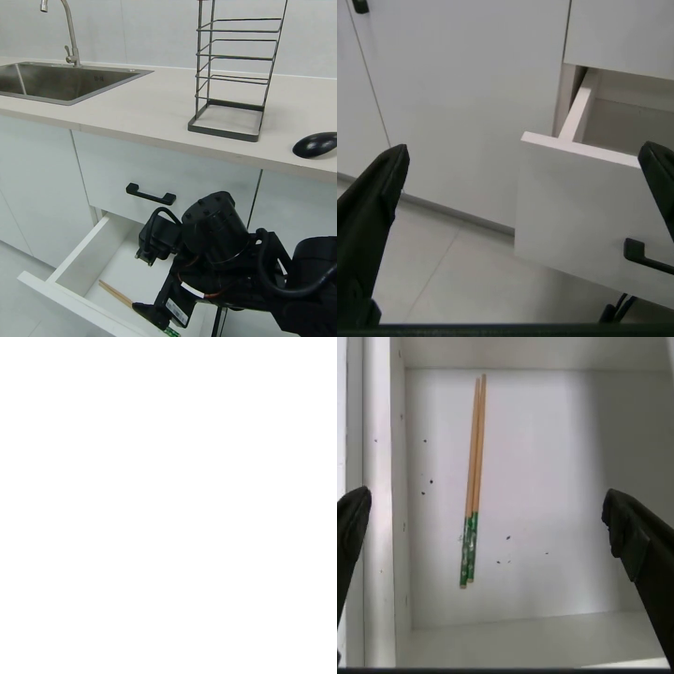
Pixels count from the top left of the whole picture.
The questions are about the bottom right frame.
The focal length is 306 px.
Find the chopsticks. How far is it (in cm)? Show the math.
Location: (474, 477)
Endpoints: (466, 587), (482, 374)
Apparent span = sqrt((482 - 466)^2 + (587 - 374)^2) = 214 px
Real span: about 24.4 cm
Distance = focal length * real span / apparent span = 306 * 24.4 / 214 = 34.9 cm
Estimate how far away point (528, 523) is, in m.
0.336
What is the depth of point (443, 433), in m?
0.351
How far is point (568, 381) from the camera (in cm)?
36.3
